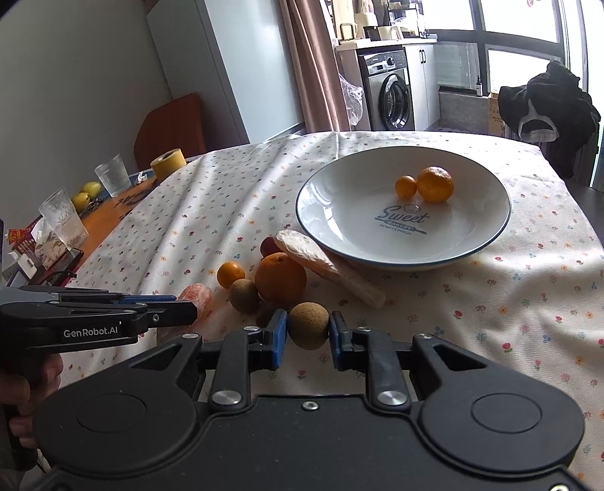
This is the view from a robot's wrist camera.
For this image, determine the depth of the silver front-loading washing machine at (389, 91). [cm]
159.6 centimetres or so.
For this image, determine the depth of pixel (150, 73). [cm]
105.2 centimetres or so.
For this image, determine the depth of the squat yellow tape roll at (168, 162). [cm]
56.1 centimetres or so.
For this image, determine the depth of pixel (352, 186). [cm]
32.3 centimetres or so.
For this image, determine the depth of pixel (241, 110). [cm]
99.0 centimetres or so.
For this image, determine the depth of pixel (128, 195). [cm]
60.3 centimetres or so.
